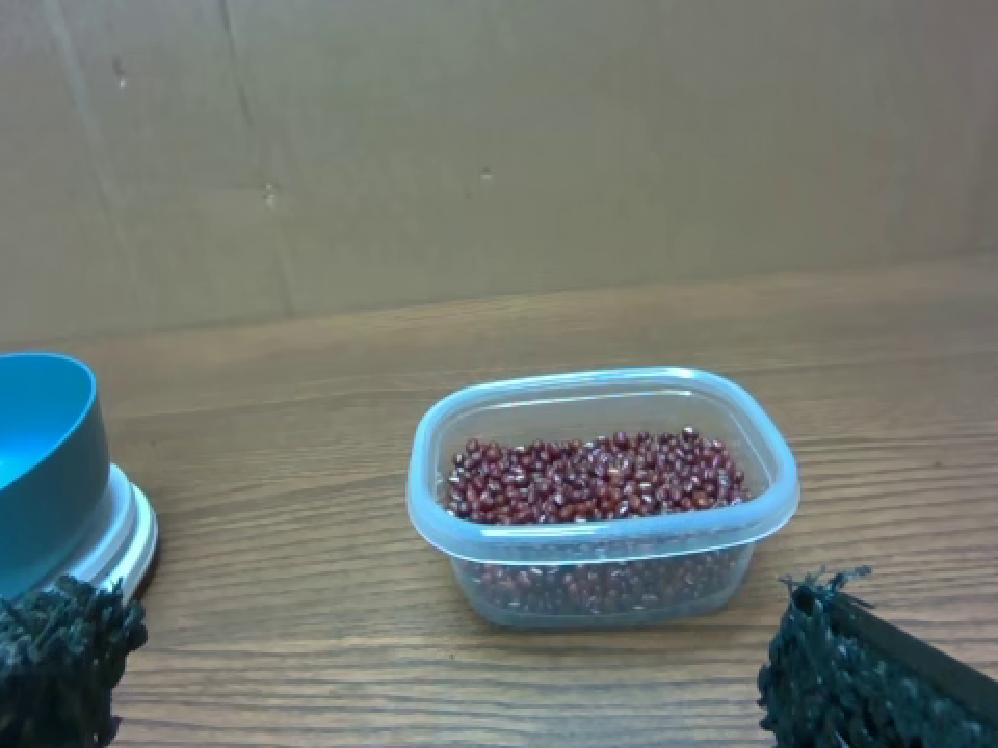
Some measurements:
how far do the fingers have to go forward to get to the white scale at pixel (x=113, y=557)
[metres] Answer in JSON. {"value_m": 0.189}
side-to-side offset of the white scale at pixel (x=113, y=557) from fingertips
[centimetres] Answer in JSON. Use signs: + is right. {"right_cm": -17.0}
